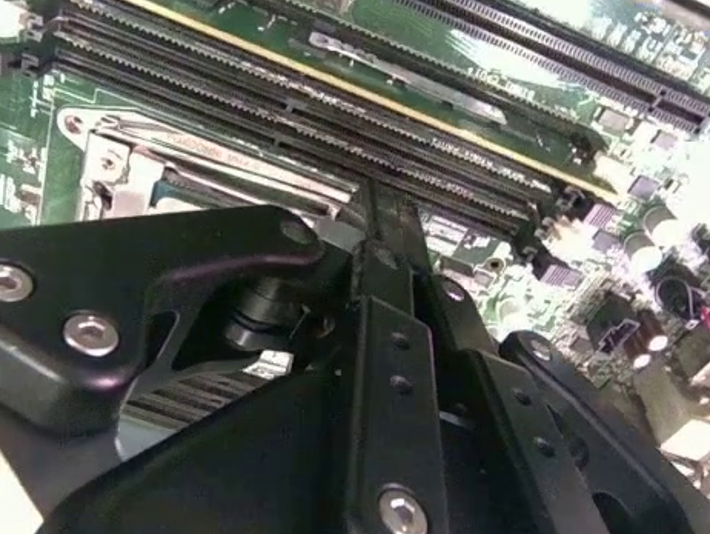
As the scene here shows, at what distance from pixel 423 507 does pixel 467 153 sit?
0.379ft

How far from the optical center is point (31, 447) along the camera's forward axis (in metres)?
0.066

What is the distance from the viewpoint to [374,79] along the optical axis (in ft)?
0.451

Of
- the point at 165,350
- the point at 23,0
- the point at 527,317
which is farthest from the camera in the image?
the point at 527,317

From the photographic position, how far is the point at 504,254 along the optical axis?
184 mm

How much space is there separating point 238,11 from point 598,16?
0.275 feet

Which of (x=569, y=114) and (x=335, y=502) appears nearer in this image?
(x=335, y=502)

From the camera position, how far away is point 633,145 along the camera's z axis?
16.1 cm

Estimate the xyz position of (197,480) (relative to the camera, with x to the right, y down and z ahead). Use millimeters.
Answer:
(-17, 23, 65)

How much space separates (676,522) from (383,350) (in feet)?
0.162

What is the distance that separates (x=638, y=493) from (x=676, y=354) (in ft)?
0.387

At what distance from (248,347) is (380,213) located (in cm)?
5.4

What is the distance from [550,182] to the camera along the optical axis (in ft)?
0.529

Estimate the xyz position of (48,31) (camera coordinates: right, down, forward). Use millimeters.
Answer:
(-74, -57, 142)

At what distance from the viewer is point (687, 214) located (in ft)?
0.565

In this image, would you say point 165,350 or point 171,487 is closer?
point 171,487

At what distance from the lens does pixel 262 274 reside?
0.332ft

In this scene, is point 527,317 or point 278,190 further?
point 527,317

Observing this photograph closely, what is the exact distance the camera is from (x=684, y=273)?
178 mm

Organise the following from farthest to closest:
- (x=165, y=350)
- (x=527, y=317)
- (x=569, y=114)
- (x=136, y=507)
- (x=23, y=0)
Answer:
(x=527, y=317)
(x=569, y=114)
(x=23, y=0)
(x=165, y=350)
(x=136, y=507)

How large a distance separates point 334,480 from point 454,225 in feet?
0.395

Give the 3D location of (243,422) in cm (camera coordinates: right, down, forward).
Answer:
(-1.4, 1.9, 7.5)

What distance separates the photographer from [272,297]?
0.105 meters
